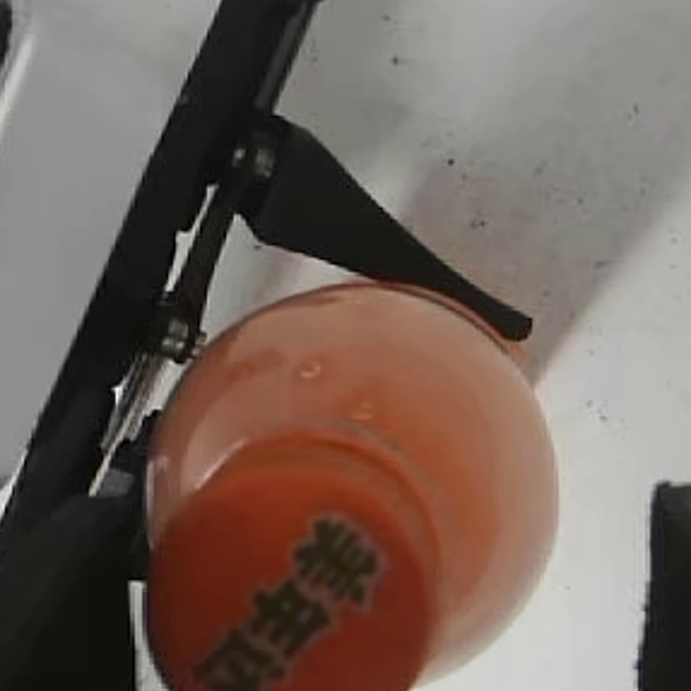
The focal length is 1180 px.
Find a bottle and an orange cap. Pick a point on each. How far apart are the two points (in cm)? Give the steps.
Bottle: pixel (352, 477), depth ≈ 11.2 cm
Orange cap: pixel (287, 586), depth ≈ 10.9 cm
Difference across the image ≈ 1.1 cm
Depth difference = 11.2 - 10.9 = 0.3 cm
Distance = √(difference across the image² + depth difference²) = √(1.1² + 0.3²) = 1.1 cm
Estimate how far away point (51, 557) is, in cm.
10.1
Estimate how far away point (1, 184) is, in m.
0.151
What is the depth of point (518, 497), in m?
0.153
